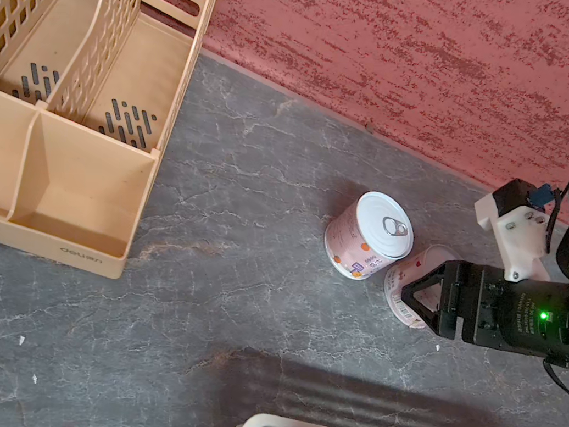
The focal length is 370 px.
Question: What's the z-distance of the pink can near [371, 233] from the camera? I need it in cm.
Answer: Somewhere near 38.7 centimeters.

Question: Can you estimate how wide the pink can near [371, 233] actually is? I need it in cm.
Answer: It's about 9.6 centimeters across.

